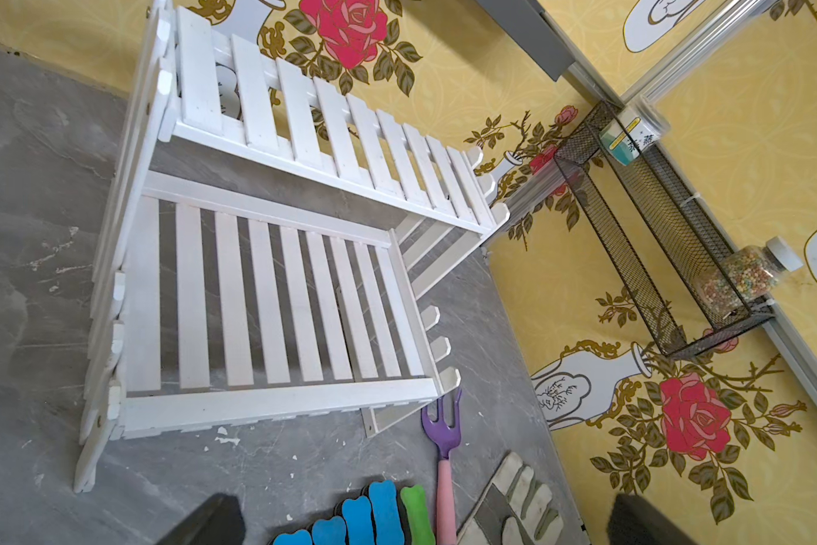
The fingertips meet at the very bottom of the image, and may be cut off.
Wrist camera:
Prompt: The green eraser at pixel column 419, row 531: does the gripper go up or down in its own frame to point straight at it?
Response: down

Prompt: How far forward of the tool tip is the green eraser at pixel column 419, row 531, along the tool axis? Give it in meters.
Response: 0.236 meters

